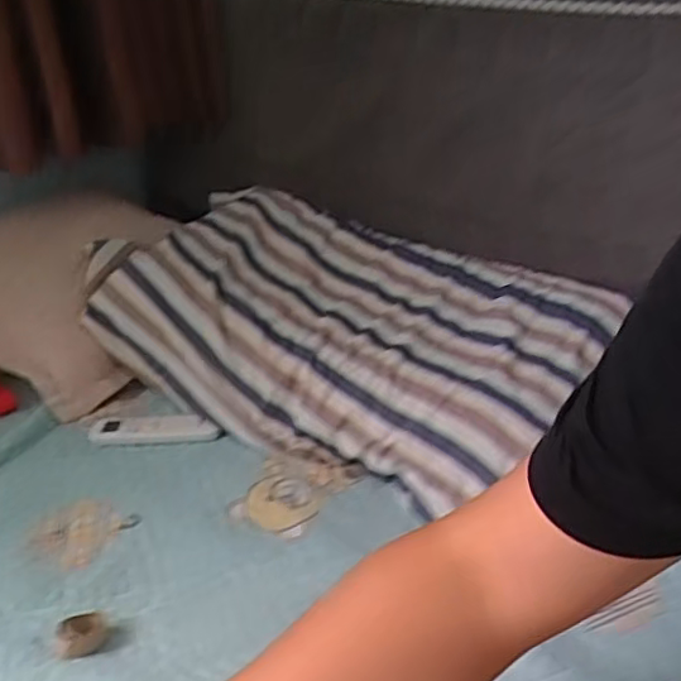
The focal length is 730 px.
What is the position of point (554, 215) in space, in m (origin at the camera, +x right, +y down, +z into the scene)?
(0.272, -0.159, 0.924)

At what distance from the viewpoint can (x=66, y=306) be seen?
35.67 inches

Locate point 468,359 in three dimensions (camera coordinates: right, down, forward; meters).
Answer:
(0.130, 0.019, 0.739)

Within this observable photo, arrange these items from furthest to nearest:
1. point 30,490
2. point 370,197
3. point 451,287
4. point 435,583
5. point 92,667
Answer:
point 370,197
point 451,287
point 30,490
point 92,667
point 435,583

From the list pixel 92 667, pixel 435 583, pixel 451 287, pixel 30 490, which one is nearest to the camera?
pixel 435 583

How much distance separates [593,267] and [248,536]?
0.540m

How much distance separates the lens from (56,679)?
549 mm

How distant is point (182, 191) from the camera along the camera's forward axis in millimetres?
1177

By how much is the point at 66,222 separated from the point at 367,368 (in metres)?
0.496

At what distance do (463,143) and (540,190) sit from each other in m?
0.122

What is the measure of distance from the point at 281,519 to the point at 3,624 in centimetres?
24.6

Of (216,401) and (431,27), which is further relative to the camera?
(431,27)

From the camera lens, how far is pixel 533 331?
2.473ft

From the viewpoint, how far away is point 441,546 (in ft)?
1.223

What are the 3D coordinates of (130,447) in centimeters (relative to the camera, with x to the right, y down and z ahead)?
(-23.1, 11.8, 80.8)

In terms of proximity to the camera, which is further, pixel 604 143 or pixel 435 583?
pixel 604 143

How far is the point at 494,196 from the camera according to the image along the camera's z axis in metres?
0.975

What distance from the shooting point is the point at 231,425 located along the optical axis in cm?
79.5

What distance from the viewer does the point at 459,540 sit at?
368 mm

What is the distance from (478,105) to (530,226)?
0.172 m

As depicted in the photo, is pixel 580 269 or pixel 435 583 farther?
pixel 580 269

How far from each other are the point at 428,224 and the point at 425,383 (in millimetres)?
358

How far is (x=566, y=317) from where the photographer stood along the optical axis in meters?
0.761
